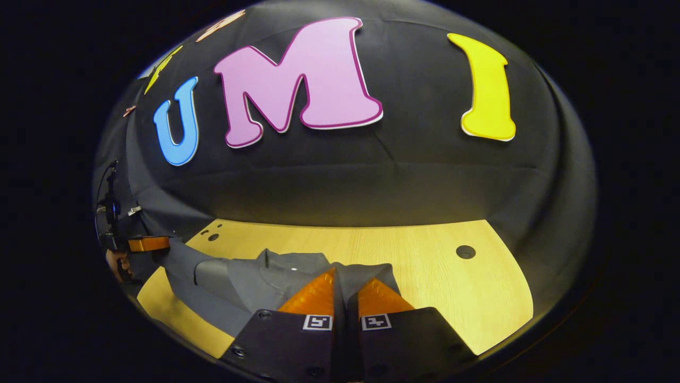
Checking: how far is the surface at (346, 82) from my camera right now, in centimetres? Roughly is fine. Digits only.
23
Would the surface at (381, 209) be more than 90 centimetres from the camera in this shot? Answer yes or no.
no
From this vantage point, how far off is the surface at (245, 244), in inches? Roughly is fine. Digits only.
19
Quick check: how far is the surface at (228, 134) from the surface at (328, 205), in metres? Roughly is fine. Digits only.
0.33
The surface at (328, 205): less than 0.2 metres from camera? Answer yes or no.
no
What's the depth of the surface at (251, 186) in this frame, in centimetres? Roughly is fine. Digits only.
42
